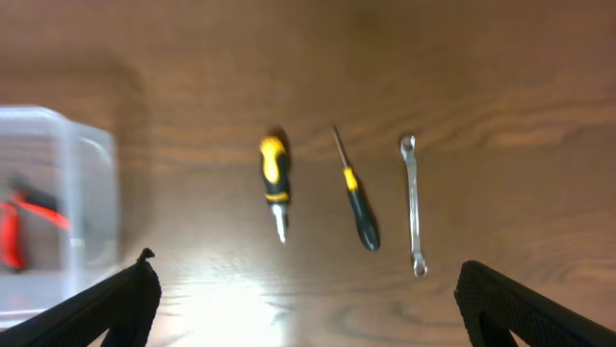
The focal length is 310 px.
range to the container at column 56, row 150 from gripper tips = 39.6 cm
